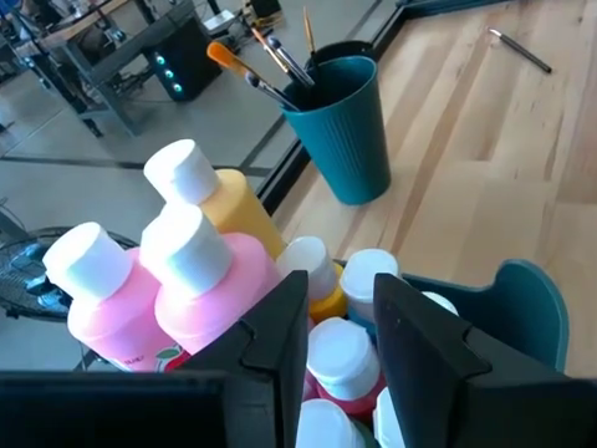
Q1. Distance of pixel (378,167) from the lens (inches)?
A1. It's about 13.5 inches away.

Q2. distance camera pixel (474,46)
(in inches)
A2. Depth: 19.1 inches.

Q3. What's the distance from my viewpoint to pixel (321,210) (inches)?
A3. It's roughly 15.0 inches from the lens.

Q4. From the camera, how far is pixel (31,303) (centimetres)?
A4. Its depth is about 139.6 centimetres.

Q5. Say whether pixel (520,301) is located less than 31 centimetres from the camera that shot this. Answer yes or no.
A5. yes

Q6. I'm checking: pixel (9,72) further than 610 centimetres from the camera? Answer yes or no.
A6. no

